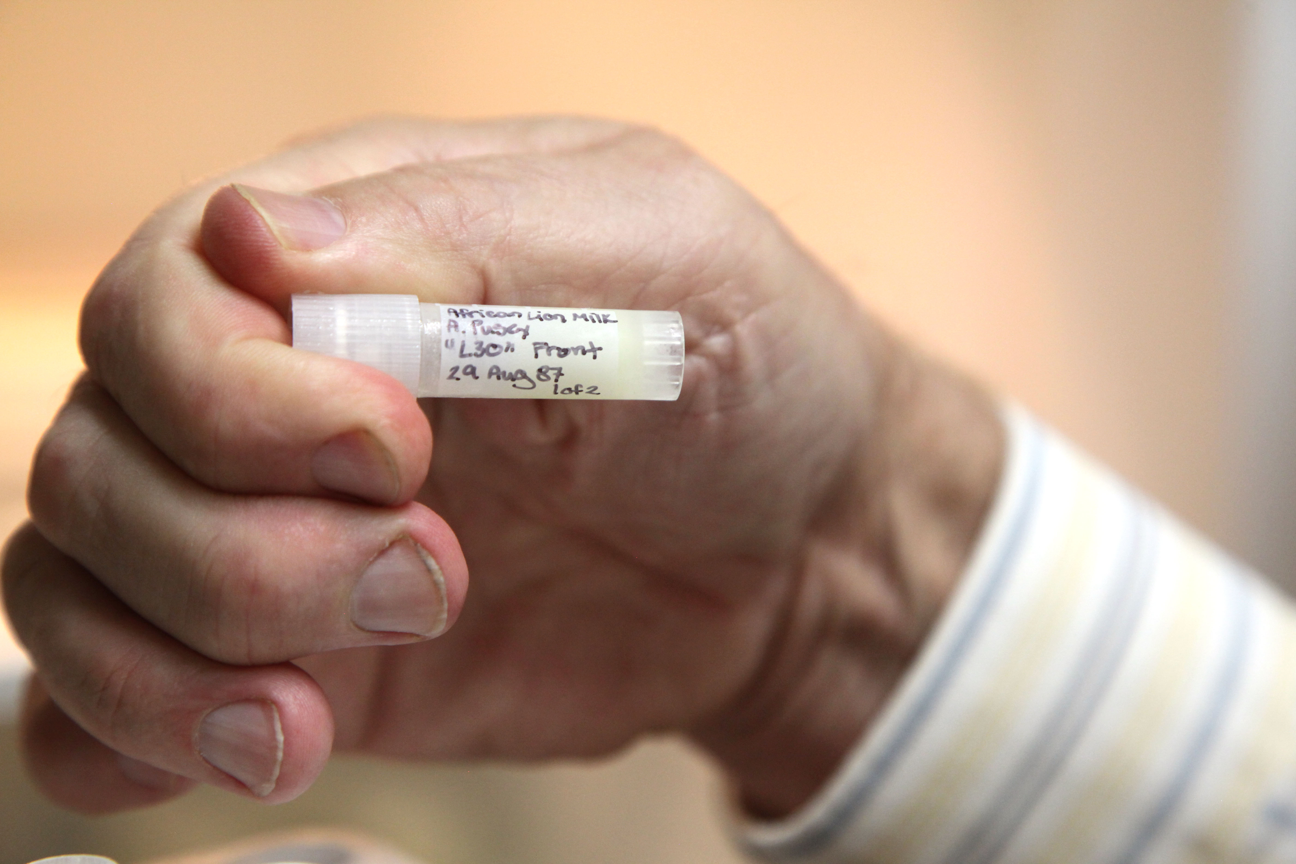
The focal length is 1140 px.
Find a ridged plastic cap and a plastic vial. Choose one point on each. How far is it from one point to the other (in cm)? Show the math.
Ridged plastic cap: pixel (363, 331), depth ~ 13.4 cm
Plastic vial: pixel (495, 345), depth ~ 13.9 cm
Offset in the image plane ~ 1.5 cm
Depth offset = 13.9 - 13.4 = 0.5 cm
Total distance = sqrt(offset in the image plane**2 + depth offset**2) = sqrt(1.5**2 + 0.5**2) = 1.6 cm
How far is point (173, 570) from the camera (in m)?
0.130
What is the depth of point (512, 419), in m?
0.175
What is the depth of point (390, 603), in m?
0.132
